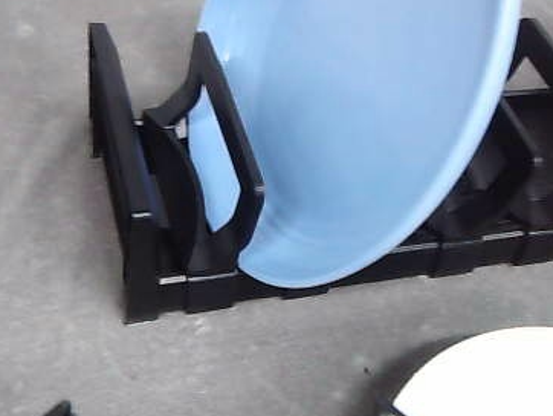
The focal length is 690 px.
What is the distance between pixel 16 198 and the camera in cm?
35.6

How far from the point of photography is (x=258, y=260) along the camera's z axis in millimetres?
322

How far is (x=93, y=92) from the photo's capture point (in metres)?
0.36

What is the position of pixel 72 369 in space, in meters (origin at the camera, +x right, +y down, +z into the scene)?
(-0.091, 0.072, 0.302)

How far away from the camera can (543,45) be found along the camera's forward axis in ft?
1.29

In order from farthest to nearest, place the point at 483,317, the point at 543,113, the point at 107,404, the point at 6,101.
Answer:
1. the point at 543,113
2. the point at 6,101
3. the point at 483,317
4. the point at 107,404

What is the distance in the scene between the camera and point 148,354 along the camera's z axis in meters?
0.32

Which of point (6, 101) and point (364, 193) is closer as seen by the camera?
point (364, 193)

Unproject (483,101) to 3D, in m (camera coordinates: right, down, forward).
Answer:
(0.066, -0.034, 0.232)

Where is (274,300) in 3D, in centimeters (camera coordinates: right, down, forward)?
(-0.1, 4.7, 34.9)

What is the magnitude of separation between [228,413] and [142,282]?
0.07m

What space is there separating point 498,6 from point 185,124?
192 millimetres

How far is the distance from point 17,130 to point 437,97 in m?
0.24

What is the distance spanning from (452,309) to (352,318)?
0.06m

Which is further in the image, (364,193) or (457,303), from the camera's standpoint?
(457,303)

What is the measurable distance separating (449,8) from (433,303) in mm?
159

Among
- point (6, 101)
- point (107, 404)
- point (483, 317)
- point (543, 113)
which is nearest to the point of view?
point (107, 404)

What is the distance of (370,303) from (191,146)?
12.7cm

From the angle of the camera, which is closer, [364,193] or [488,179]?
[364,193]

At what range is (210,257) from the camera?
12.72 inches

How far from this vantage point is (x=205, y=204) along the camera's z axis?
351 millimetres

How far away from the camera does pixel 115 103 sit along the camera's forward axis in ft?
1.00

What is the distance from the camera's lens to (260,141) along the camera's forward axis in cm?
36.6
